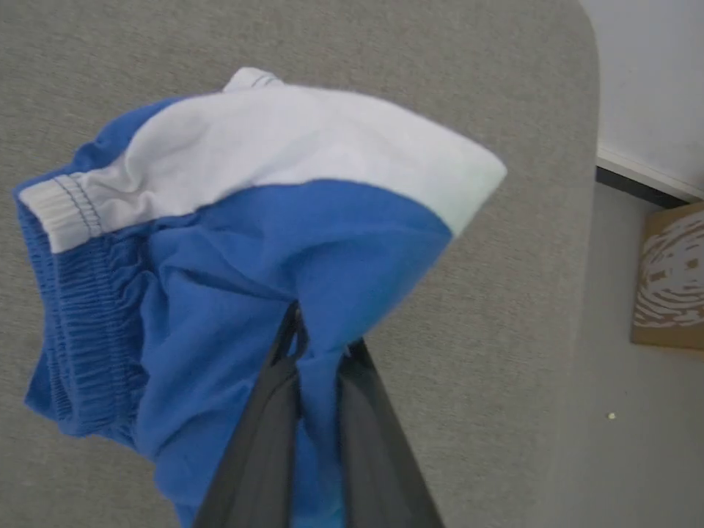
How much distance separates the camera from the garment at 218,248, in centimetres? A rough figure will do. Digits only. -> 11
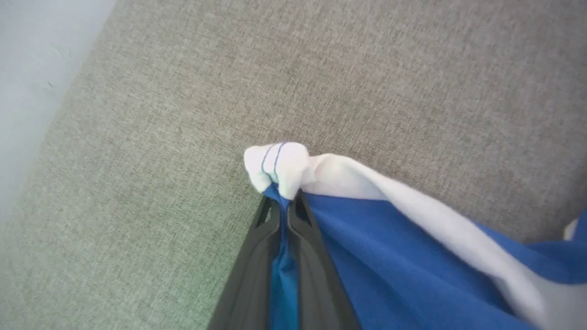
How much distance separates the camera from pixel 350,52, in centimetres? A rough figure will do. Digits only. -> 12
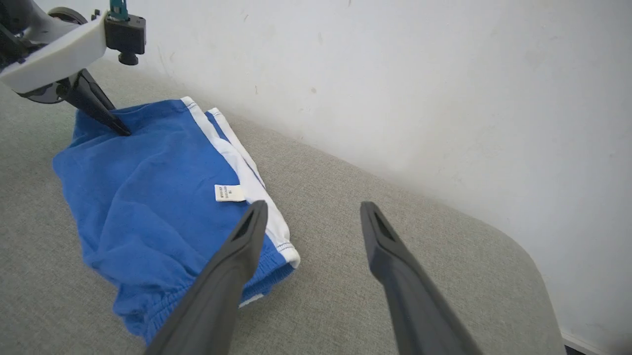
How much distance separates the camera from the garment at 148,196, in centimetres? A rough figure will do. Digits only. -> 22
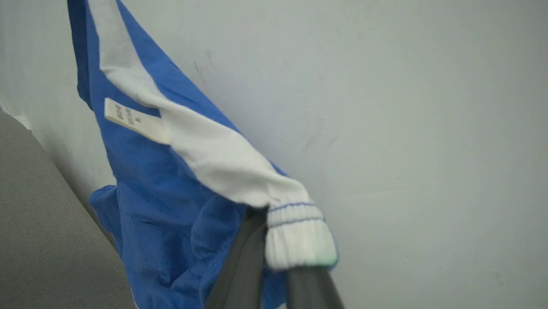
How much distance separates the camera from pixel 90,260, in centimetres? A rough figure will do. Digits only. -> 36
